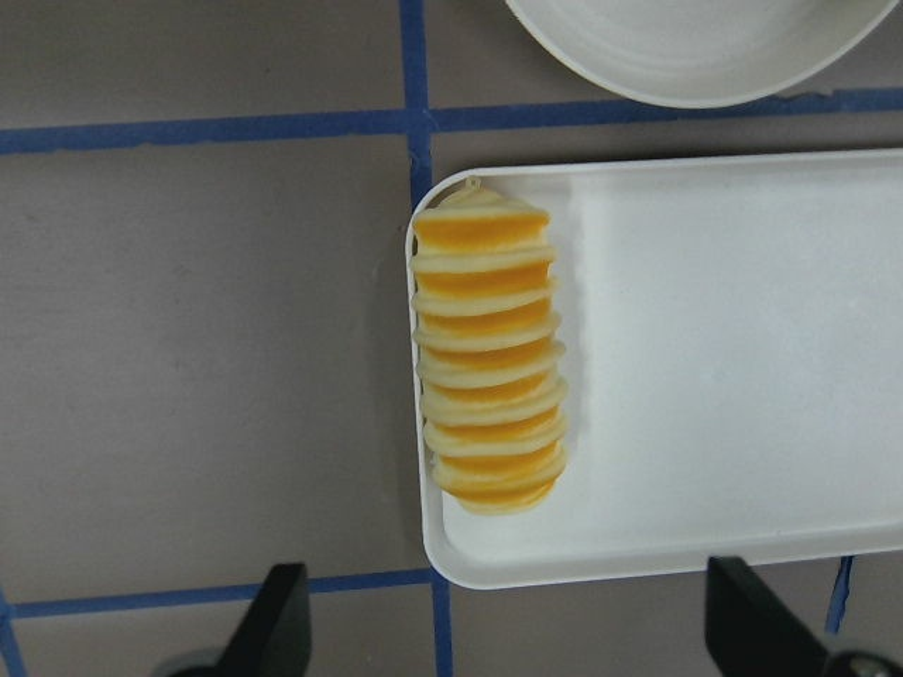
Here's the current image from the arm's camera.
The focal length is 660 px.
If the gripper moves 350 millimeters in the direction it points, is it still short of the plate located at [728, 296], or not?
Nope
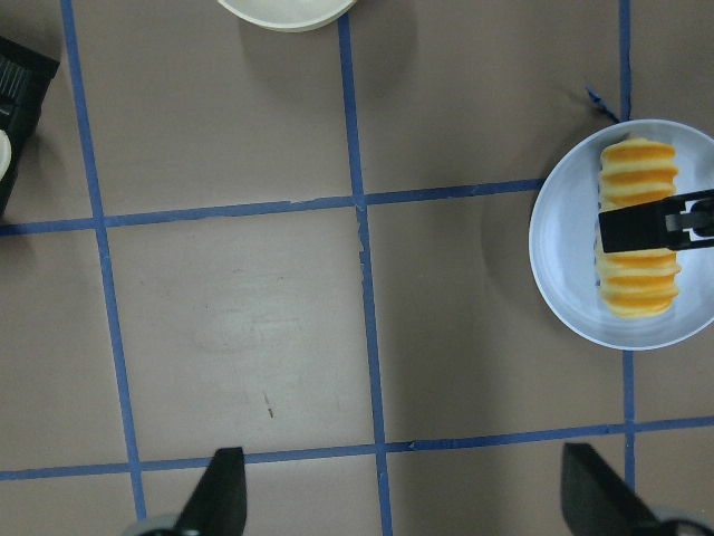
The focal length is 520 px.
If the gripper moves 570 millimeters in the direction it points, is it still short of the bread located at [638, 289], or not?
Nope
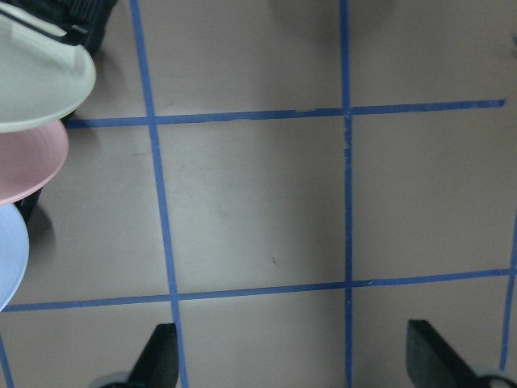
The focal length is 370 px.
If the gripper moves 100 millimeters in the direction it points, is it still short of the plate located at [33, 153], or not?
Yep
